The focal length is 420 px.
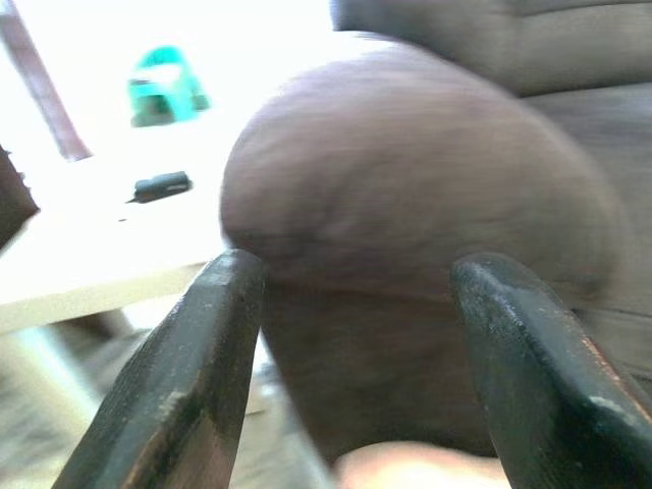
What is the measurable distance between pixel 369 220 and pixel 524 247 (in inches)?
3.35

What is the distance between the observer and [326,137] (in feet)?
0.704

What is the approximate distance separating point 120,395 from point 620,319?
0.345 metres

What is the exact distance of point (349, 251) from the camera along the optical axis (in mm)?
219

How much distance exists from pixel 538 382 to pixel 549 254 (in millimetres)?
186

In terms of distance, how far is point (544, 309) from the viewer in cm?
6.8

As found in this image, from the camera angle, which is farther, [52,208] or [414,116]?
[52,208]

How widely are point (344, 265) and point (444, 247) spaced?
0.176ft

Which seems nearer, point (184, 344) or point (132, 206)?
point (184, 344)

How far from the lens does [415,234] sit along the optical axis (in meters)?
0.212

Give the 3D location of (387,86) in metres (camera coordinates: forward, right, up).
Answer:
(0.241, 0.034, 0.092)

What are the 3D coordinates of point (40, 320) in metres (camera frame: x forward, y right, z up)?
(0.563, -0.397, -0.106)

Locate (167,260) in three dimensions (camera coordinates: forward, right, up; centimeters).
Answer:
(56.3, -22.1, -2.3)

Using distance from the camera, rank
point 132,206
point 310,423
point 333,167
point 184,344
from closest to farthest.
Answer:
point 184,344
point 333,167
point 310,423
point 132,206

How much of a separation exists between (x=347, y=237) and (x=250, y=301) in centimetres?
13.5

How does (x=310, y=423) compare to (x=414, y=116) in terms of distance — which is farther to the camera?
(x=310, y=423)

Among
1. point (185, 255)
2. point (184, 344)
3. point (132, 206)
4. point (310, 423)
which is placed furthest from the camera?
point (132, 206)

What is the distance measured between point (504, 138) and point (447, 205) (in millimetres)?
55

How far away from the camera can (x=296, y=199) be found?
0.213 m

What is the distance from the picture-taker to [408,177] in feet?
0.686

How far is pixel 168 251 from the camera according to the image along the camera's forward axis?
0.582 m

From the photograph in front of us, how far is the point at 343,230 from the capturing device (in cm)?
21.4

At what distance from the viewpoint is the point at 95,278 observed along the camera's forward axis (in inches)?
21.70
